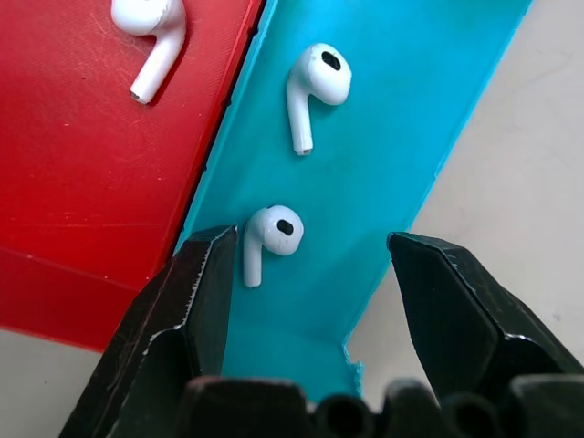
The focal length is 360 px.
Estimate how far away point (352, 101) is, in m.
0.105
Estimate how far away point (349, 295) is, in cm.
12.3
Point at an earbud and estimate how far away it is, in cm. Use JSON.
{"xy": [275, 228], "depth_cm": 10.5}
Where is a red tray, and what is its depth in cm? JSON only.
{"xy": [102, 168], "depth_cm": 10.2}
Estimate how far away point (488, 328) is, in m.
0.062
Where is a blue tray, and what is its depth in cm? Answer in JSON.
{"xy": [422, 57], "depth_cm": 10.4}
